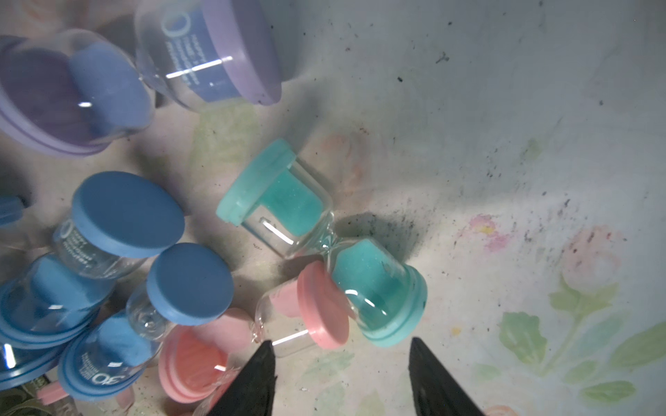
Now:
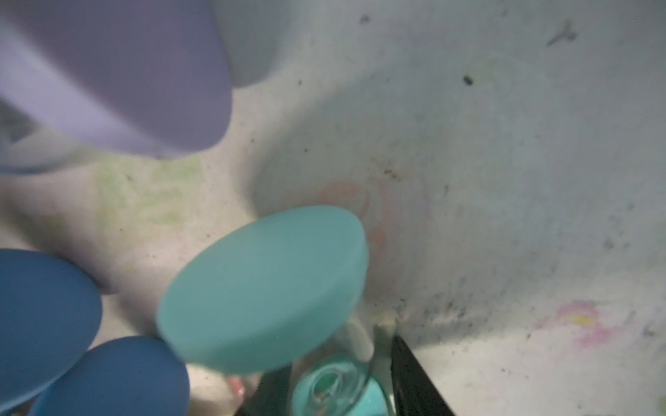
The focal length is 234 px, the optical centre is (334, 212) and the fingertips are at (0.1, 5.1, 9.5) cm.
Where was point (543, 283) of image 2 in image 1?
[457, 202]
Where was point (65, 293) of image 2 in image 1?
[166, 205]
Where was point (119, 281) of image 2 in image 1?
[193, 204]
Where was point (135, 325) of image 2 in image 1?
[198, 239]
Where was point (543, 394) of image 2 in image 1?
[472, 293]
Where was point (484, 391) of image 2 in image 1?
[433, 292]
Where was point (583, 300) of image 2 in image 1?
[483, 214]
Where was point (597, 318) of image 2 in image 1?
[494, 227]
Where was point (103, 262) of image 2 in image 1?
[186, 190]
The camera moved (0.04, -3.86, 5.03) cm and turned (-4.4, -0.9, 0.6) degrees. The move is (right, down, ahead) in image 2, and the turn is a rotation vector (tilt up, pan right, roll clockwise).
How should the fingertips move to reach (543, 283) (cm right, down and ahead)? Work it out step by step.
Match in image 1: (457, 202)
Lens distortion: small
Corrected for the turn = (457, 202) rotated by (4.4, 0.9, -0.6) degrees = (462, 182)
Parallax in y = 182 - 283 = -101 px
Pixels from centre = 182 - 212 = -30 px
Depth = (focal length · move down - pixels from centre · move ahead) / parallax = (234 · (-3.86) - (-30) · 5.03) / (-101) = (-903.24 - (-150.9)) / (-101) = -752.34 / (-101) = 7.4 cm
Right of the camera ≈ 6.7 cm
Down from the camera ≈ 2.1 cm
From the fingertips = (right, down, depth) - fingertips = (6.7, 2.1, 7.4) - (0.1, 5.1, 9.5) = (6.6, -3.0, -2.1) cm
Is that point where the fingertips would close? no
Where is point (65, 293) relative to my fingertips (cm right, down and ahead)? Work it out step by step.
Match in image 1: (166, 205)
Lens distortion: small
Corrected for the turn = (166, 205) rotated by (4.4, 0.9, -0.6) degrees = (171, 189)
Parallax in x = 171 - 65 = 106 px
Pixels from centre = 171 - 334 = -163 px
Depth = (focal length · move right - pixels from centre · move ahead) / parallax = (234 · 0.04 - (-163) · 5.03) / 106 = (9.36 - (-819.89)) / 106 = 829.25 / 106 = 7.8 cm
Right of the camera ≈ -9.1 cm
Down from the camera ≈ 2.5 cm
From the fingertips = (right, down, depth) - fingertips = (-9.1, 2.5, 7.8) - (0.1, 5.1, 9.5) = (-9.2, -2.6, -1.7) cm
Is that point where the fingertips would close? no
